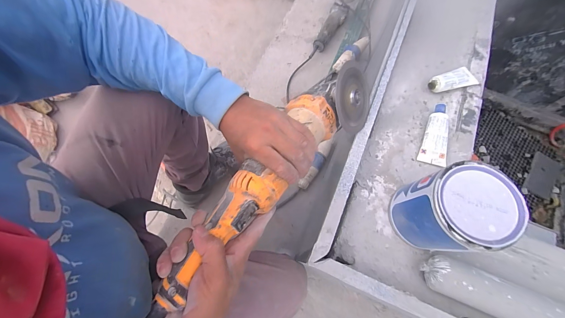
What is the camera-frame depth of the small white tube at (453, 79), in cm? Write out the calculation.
Edge pixels: (427, 86), (474, 76)
Physical size parallel to the image plane ≈ 9.1 cm
Size in the image = √((474 - 427)² + (86 - 76)²) = 48 px
Focal length ≈ 250 px
Depth = focal length × physical size / size in the image = 250 × 9.1 / 48 = 47.4 cm
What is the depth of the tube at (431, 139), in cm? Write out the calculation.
Edge pixels: (445, 104), (430, 164)
Physical size parallel to the image plane ≈ 10.6 cm
Size in the image = √((445 - 430)² + (164 - 104)²) = 62 px
Depth = focal length × physical size / size in the image = 250 × 10.6 / 62 = 42.7 cm
